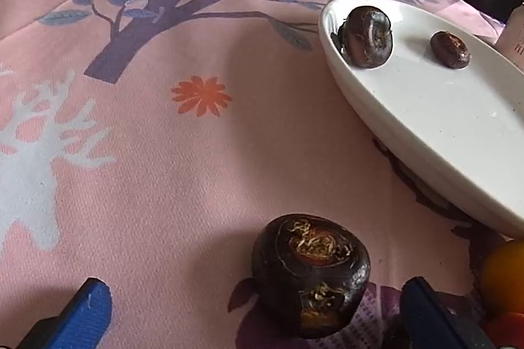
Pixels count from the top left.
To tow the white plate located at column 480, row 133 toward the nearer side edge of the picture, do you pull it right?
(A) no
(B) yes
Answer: B
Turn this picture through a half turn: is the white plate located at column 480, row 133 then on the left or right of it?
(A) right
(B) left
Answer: B
